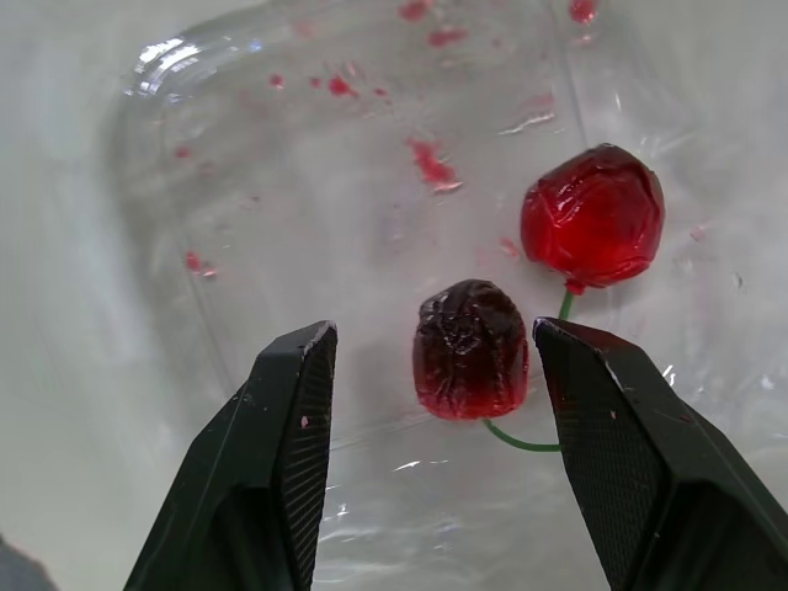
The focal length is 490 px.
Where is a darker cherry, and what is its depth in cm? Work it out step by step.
Location: (474, 351)
Opposite edges: (470, 280), (470, 419)
Size in the image = 419 − 280 = 139 px
Actual size ≈ 3.0 cm
Depth = focal length × actual size ÷ size in the image = 490 × 3.0 ÷ 139 = 10.6 cm
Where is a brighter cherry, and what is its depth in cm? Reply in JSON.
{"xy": [591, 218], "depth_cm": 10.0}
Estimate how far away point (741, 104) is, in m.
0.12
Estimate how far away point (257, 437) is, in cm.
6.5
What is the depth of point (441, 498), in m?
0.12
